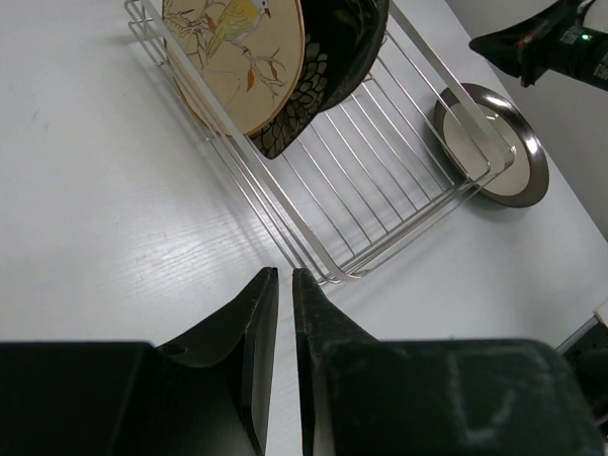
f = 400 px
Advance the TCP 10 centimetres along its approach direction: would it remain short of the dish rack at pixel [364, 182]? True or false? Answer: true
How far should I advance the hand so its fingertips are level with the painted bird at pixel [239, 20]? Use cm. Say it as you would aloud. Answer: thirty-one centimetres
Do you need to move left to be aligned with the painted bird at pixel [239, 20]? True or false? Answer: true
Which way should the end effector shift to line up with the dish rack at pixel [364, 182], left or right? Answer: right
